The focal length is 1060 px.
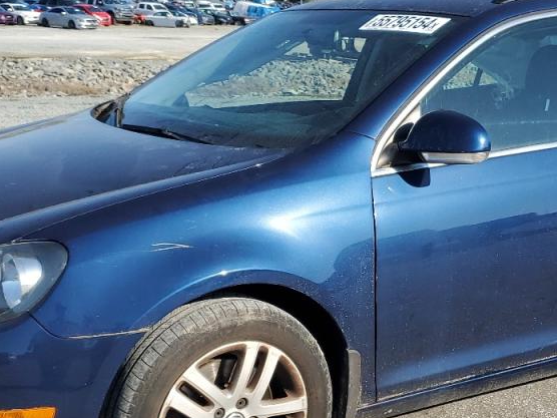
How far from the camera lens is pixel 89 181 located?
3.55m

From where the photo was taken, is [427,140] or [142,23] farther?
[142,23]

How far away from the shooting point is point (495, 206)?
12.4ft

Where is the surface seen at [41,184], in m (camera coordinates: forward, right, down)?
(3.61, -0.79, -0.08)

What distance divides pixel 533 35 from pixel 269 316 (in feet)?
5.37

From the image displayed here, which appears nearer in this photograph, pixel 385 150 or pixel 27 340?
pixel 27 340

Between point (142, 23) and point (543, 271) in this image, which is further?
point (142, 23)

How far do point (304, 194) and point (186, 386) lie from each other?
2.37 feet

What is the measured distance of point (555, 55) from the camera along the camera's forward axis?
417cm

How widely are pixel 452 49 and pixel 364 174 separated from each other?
65 centimetres

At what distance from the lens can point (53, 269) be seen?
312 cm

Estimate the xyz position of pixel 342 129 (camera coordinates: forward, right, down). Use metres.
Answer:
(3.67, 0.22, -0.27)

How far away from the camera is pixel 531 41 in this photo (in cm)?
410

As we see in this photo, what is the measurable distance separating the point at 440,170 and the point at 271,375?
0.95m

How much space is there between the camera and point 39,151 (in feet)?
13.4

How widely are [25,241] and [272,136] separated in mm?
1022

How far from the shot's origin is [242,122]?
4041 mm

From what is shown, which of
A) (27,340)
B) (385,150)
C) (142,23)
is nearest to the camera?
(27,340)

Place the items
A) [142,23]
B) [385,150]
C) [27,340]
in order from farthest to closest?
[142,23] > [385,150] > [27,340]

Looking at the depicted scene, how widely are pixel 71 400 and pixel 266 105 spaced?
60.0 inches

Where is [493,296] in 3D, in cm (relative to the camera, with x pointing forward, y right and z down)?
(381, 78, 32)

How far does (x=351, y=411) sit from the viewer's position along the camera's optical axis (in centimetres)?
362

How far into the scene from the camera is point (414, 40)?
4.01m
